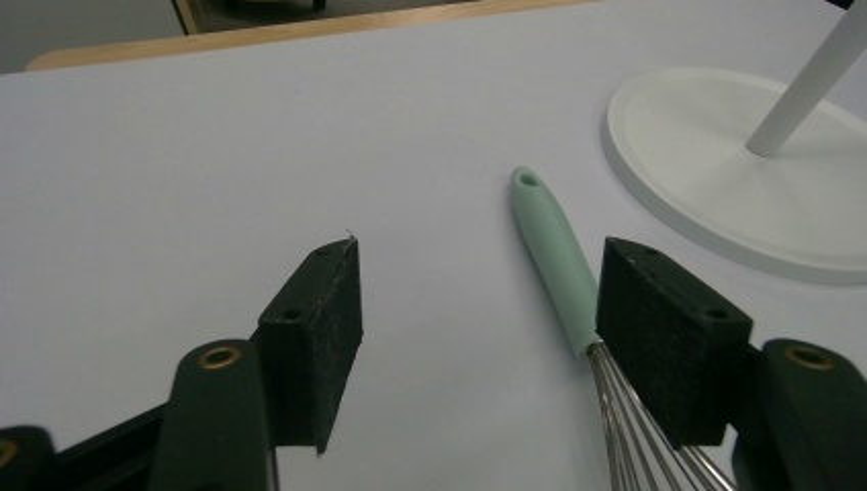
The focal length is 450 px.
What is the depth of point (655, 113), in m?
0.318
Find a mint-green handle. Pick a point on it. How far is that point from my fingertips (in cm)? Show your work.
Where the fingertips would meet: pixel (471, 275), depth ≈ 11.4 cm
Mint-green handle: pixel (555, 258), depth ≈ 21.2 cm
Forward = object depth - fingertip depth = 21.2 - 11.4 = 9.8 cm
Right of the fingertips ≈ 4.8 cm
Down from the fingertips ≈ -0.1 cm
Distance = √(forward² + right² + down²) = √(9.8² + 4.8² + (-0.1)²) = 10.9 cm
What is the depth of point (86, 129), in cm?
28.7
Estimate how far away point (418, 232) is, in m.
0.246
